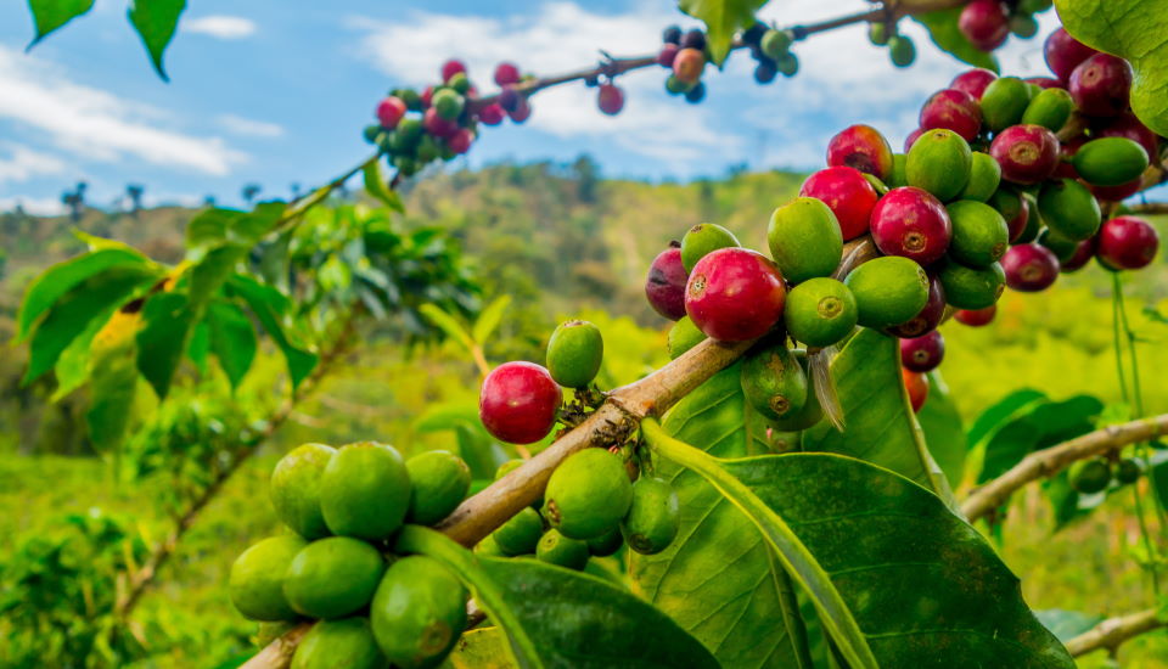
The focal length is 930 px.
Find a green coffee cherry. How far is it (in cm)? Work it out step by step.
Position in the image: (332, 577)
Edge pixels: (285, 596), (381, 558)
Span in pixels = √((381 − 285)² + (596 − 558)²) = 103 px
Real span ≈ 1.4 cm
Distance from the camera = focal length × real span / span in pixels = 930 × 1.4 / 103 = 12.6 cm
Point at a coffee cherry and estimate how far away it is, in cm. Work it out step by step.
Position in the image: (735, 294)
Edge pixels: (685, 298), (785, 291)
Span in pixels = √((785 − 685)² + (298 − 291)²) = 100 px
Real span ≈ 1.6 cm
Distance from the camera = focal length × real span / span in pixels = 930 × 1.6 / 100 = 14.9 cm
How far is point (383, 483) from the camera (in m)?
0.130
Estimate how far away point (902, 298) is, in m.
0.153
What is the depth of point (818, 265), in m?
0.156
